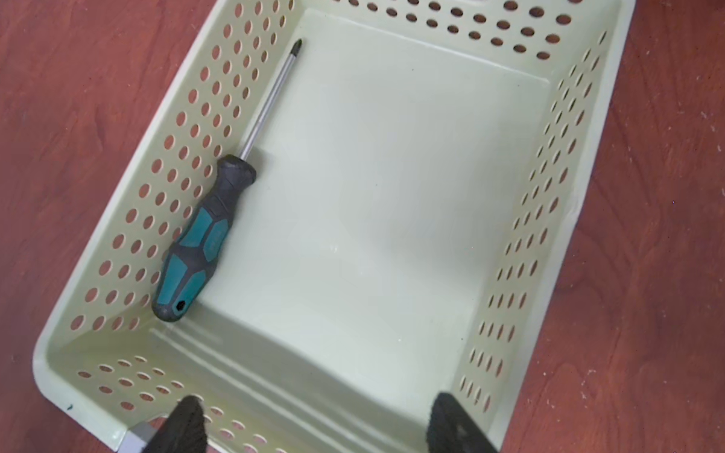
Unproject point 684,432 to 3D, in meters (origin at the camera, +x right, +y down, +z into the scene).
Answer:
(0.170, 0.101, 0.244)

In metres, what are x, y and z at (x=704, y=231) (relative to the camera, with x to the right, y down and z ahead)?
(0.200, 0.001, 0.261)

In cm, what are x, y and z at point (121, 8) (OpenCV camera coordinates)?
(-21.9, -18.5, 33.5)

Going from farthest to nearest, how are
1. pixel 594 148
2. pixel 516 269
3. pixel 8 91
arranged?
pixel 8 91 → pixel 516 269 → pixel 594 148

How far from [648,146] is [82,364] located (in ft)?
1.16

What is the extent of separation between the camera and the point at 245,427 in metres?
0.23

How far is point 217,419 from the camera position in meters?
0.23

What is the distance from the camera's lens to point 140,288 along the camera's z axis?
9.68 inches

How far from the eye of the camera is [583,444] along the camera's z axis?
24.5 centimetres

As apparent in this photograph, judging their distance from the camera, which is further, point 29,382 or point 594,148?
point 29,382

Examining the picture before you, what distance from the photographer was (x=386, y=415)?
0.25 metres

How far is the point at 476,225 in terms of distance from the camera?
0.27m

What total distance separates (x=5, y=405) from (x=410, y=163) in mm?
326

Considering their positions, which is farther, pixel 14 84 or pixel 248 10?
pixel 14 84

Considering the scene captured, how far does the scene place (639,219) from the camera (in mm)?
265

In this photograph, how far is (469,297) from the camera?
0.857ft

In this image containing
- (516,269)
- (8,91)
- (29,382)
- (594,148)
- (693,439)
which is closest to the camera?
(594,148)

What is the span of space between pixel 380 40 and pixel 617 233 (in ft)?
0.65

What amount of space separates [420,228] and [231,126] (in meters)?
0.15

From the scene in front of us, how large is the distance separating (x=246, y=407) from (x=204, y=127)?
166 millimetres

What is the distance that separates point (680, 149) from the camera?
0.27 m

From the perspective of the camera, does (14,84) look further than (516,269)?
Yes

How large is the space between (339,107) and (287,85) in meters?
0.04
